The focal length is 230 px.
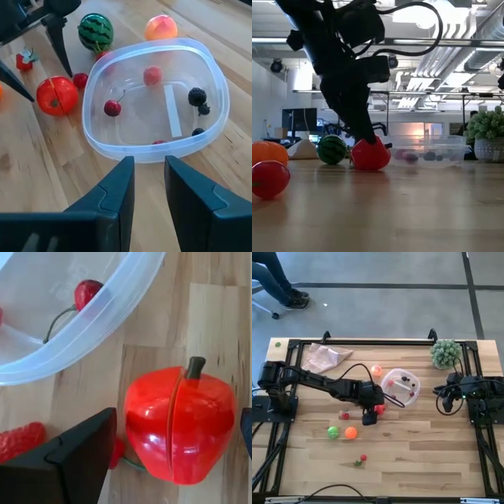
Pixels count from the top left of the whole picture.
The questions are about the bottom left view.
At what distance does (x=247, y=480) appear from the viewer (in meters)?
0.13

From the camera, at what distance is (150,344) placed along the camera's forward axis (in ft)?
0.51

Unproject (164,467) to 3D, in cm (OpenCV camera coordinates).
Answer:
(1.9, 4.3, 10.7)

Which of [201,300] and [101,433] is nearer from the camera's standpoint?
[101,433]

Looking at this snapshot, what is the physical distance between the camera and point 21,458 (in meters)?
0.07

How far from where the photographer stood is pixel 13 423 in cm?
16.1

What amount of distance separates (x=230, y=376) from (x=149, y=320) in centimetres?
6.8

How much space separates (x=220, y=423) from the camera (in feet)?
0.32

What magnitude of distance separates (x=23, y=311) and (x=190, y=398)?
0.14m

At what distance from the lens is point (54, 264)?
0.575 feet

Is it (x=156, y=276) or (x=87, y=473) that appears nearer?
(x=87, y=473)

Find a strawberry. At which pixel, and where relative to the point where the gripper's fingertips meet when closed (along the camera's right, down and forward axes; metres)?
(11, 442), offset (-0.090, 0.015, 0.028)

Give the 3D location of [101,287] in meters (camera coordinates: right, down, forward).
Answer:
(-0.015, -0.057, 0.146)

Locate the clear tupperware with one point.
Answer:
(89,329)

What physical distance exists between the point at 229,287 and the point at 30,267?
14.5cm

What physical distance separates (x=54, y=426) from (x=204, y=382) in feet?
0.33

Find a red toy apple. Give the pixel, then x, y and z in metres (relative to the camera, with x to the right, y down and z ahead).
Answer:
(178, 423), at (0.024, 0.020, 0.098)

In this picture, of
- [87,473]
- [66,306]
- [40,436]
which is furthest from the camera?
[66,306]

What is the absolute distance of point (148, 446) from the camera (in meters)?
0.11

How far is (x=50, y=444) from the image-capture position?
0.239 ft
